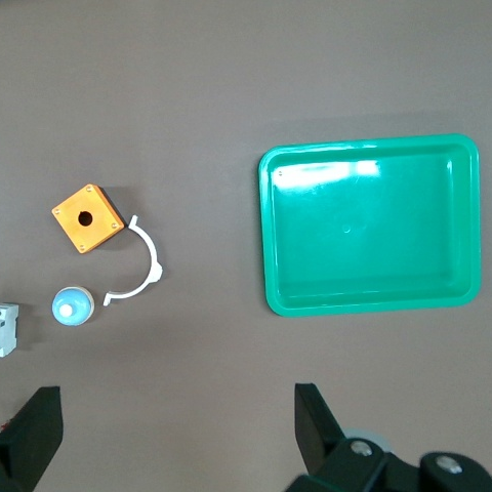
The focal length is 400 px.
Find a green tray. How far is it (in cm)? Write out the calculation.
Pixel: (371, 220)
Opposite edges: (263, 232), (479, 218)
Apparent size = sqrt((479 - 263)^2 + (232 - 218)^2) = 216 px
Actual size ≈ 32.9 cm
Distance from the camera = focal length * actual size / apparent size = 400 * 32.9 / 216 = 60.9 cm
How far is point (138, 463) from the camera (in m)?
0.672
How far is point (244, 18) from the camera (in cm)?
61.0
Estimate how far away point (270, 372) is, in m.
0.654
